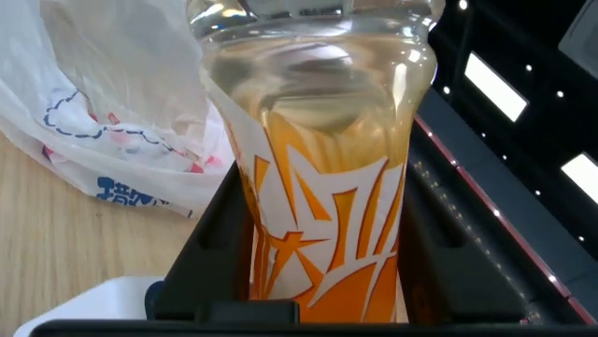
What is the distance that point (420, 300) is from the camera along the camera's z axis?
7.9cm

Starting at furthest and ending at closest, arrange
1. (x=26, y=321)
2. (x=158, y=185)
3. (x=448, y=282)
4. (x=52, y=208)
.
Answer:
(x=158, y=185), (x=52, y=208), (x=26, y=321), (x=448, y=282)

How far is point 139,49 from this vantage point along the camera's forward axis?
370 mm

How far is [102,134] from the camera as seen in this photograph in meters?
0.195

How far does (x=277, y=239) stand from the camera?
8.3cm

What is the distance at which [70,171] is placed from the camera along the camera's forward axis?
0.198m

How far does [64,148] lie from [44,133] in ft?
0.041

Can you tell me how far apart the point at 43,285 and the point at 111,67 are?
270mm

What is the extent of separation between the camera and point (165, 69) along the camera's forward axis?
392 millimetres

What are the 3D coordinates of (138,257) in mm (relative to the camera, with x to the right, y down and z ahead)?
(-118, 66, 226)

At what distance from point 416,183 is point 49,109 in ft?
0.724

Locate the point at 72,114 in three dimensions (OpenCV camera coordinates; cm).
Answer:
(-14.5, -3.6, 19.4)

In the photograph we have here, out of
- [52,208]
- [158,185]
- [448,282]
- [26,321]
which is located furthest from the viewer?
[158,185]

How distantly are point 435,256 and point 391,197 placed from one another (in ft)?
0.059

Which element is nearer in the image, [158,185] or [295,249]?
[295,249]

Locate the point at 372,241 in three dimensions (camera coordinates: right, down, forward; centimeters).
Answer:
(2.0, 2.0, 8.3)

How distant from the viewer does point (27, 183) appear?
182mm

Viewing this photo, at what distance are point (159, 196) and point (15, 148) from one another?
0.301ft

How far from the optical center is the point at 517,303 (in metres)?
0.065

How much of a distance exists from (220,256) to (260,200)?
18 mm

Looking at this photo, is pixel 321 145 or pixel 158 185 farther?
pixel 158 185

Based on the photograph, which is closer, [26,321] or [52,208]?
[26,321]

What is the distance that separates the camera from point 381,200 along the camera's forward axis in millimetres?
80
